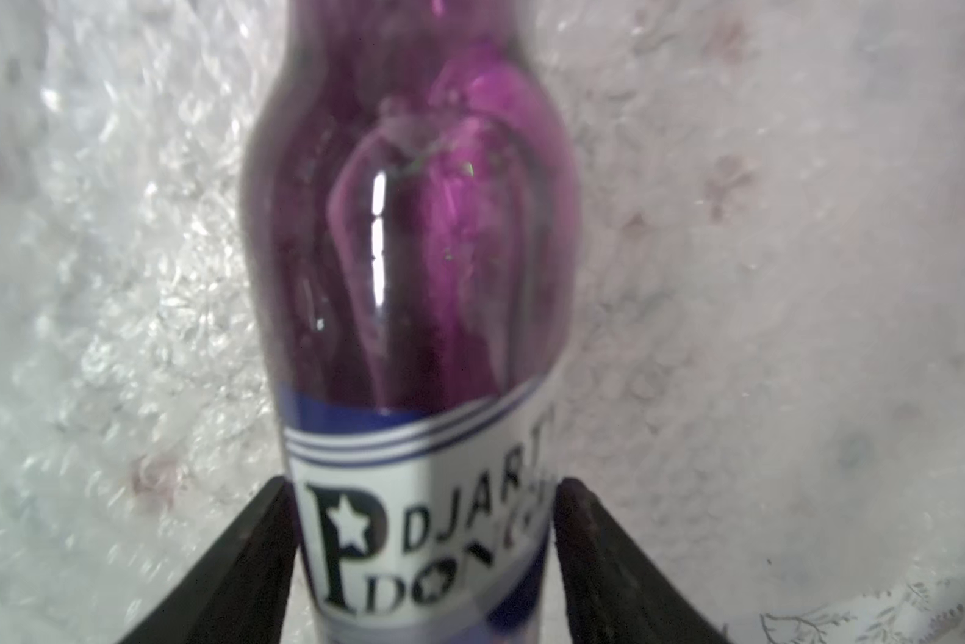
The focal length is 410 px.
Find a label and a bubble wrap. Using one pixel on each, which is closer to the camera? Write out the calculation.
Label: pixel (395, 582), depth ~ 6.6 cm
Bubble wrap: pixel (778, 63), depth ~ 10.6 cm
Comparison: 6.6 < 10.6
Answer: label
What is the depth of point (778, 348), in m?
0.135
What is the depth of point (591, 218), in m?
0.109
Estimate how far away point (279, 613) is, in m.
0.087
